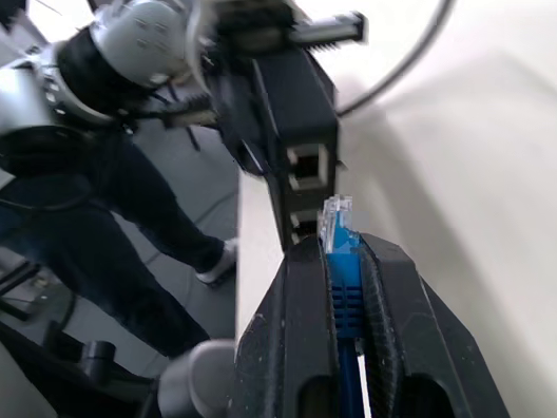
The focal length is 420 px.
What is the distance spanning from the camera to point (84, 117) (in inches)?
11.39

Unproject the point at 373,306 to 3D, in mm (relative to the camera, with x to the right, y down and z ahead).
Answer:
(17, 17, 71)

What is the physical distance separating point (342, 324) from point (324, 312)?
14 mm

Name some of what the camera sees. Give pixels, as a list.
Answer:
- thin bright-blue Ethernet cable [341, 274]

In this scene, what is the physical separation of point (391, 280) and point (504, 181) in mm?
163

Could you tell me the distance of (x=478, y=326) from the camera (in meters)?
0.167

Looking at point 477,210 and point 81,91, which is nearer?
point 477,210

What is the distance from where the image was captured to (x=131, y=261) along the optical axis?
0.874 metres

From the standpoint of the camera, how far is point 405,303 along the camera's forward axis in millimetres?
67

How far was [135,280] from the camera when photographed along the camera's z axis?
0.882 m

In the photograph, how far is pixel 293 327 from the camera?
64 mm

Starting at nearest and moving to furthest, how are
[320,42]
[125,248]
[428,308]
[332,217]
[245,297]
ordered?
[428,308], [332,217], [320,42], [245,297], [125,248]

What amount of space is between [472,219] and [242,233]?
0.462 feet

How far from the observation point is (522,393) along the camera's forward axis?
5.74 inches

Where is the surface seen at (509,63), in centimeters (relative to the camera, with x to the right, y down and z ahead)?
(14.4, -9.1, 25.2)

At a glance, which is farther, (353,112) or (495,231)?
(353,112)

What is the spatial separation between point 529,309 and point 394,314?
0.128 meters

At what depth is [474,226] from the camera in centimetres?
19.6
